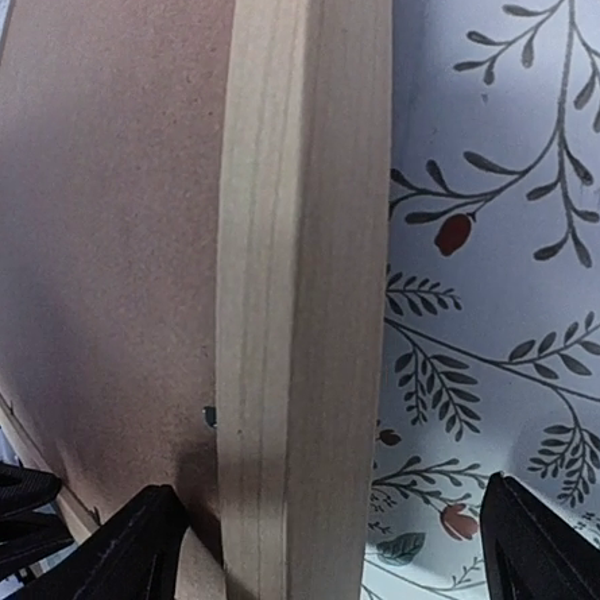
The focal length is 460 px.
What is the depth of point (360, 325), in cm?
7.9
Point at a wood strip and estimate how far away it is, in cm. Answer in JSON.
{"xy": [308, 107], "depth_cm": 6.7}
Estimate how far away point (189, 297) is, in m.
0.098
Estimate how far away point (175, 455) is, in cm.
10.4
